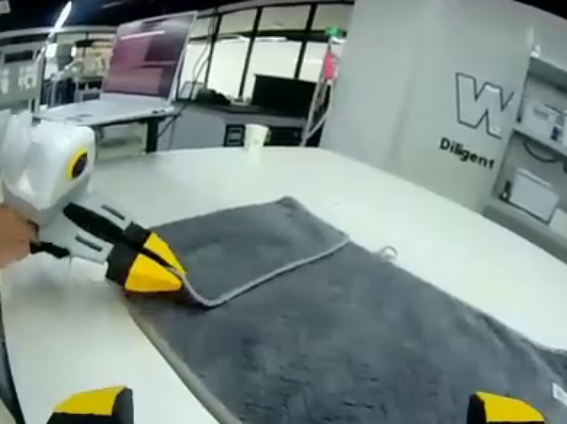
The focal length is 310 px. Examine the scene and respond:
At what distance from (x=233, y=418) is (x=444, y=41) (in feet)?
9.935

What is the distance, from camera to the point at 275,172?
785 mm

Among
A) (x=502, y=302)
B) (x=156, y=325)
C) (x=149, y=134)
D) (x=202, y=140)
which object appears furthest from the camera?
(x=202, y=140)

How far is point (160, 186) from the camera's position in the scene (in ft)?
1.798

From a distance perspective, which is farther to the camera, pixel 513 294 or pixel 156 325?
pixel 513 294

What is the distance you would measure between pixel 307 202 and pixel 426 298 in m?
0.314

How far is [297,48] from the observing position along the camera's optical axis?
3.800m

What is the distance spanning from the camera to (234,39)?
4464 mm

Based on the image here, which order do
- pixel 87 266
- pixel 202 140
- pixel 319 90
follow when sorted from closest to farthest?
pixel 87 266, pixel 202 140, pixel 319 90

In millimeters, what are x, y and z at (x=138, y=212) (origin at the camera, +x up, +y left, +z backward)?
(4, 217, -428)

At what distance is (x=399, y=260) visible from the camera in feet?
1.460

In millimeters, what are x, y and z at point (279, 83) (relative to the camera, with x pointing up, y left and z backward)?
(1633, 51, -3651)

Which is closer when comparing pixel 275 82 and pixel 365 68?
pixel 365 68

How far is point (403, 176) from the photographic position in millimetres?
2657

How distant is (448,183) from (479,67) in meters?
1.127

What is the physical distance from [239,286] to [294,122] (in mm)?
2734

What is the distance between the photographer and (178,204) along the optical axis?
0.484 metres

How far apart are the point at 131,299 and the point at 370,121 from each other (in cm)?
280.1

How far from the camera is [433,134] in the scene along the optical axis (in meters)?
2.446

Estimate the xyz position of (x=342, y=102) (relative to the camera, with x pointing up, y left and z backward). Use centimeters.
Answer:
(107.5, -55.7, -281.6)

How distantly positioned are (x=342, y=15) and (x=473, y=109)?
2140 mm

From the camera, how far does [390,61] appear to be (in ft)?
8.197

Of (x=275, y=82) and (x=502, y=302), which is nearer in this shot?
(x=502, y=302)
